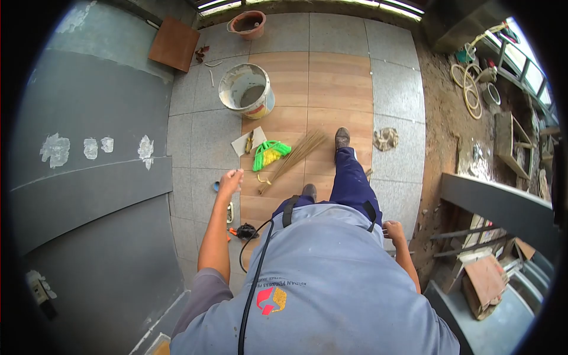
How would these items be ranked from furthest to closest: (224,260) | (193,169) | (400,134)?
(193,169) → (400,134) → (224,260)

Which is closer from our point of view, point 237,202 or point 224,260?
point 224,260

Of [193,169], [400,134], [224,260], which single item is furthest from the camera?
[193,169]

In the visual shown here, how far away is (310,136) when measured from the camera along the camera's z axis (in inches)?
48.95

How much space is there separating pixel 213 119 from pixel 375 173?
1.339 m

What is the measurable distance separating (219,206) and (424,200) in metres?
1.482

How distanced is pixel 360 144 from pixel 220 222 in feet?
3.623

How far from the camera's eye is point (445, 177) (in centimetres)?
114.4

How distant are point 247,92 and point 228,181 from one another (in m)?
0.961

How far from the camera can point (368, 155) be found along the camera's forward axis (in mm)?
1217

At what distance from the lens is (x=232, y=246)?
4.887 feet

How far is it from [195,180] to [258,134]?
0.683 metres

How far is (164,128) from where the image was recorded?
4.426 feet

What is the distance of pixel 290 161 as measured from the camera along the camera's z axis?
50.36 inches

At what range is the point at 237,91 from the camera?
1.146 m

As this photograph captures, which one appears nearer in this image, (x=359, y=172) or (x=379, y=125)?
(x=359, y=172)

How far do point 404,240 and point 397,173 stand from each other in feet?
2.720

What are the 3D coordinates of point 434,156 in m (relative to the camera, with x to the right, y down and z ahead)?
(1.190, -0.229, 1.123)

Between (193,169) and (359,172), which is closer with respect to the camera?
(359,172)

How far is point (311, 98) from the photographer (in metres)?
1.214

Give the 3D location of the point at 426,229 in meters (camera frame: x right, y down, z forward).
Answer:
(1.228, 0.398, 1.239)

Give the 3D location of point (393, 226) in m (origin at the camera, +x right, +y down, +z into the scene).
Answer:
(0.402, 0.159, 0.599)

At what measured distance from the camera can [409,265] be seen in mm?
440
